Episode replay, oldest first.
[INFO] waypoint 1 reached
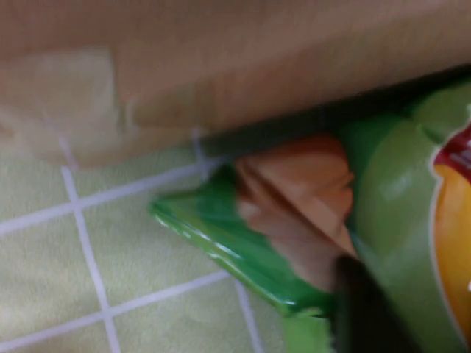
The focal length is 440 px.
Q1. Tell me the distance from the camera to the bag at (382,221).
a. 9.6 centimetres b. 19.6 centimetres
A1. a

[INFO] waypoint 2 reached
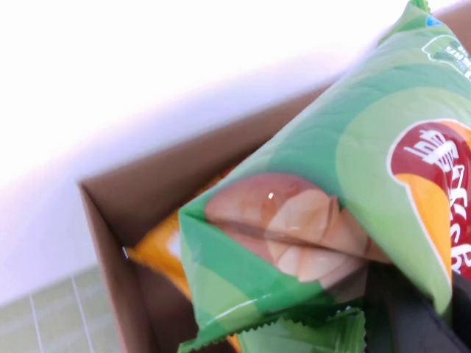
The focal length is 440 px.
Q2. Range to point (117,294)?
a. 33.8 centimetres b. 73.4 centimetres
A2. a

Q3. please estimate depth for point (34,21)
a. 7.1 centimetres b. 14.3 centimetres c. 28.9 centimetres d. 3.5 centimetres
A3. c

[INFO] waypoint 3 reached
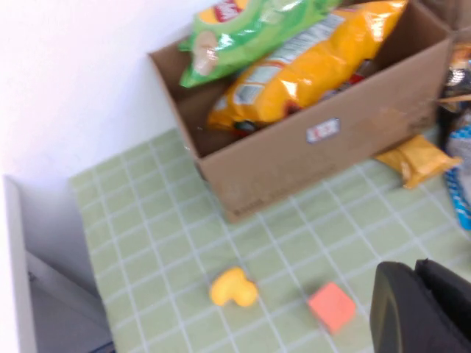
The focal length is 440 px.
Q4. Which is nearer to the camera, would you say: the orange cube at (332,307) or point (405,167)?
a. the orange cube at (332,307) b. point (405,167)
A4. a

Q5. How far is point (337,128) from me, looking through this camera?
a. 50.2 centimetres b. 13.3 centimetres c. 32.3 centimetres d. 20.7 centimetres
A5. a

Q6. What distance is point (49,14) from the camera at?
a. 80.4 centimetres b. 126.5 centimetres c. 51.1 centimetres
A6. c

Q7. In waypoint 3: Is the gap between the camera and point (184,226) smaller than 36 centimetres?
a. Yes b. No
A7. b

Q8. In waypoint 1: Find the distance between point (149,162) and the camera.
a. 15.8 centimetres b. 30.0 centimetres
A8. a

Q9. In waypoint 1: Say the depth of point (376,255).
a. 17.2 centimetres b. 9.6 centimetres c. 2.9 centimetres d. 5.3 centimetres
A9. b

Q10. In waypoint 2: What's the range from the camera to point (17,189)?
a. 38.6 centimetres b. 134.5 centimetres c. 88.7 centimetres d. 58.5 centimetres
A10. a

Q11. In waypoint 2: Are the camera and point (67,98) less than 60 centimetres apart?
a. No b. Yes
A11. b

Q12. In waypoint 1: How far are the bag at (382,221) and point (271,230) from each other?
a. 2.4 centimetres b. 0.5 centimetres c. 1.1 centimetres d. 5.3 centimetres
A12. a

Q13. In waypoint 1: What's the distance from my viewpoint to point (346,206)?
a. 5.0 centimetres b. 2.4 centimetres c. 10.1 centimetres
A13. c

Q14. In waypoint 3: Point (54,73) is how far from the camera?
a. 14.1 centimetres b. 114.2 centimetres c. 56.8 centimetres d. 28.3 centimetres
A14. c

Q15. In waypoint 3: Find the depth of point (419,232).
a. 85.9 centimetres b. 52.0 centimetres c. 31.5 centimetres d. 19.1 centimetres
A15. b

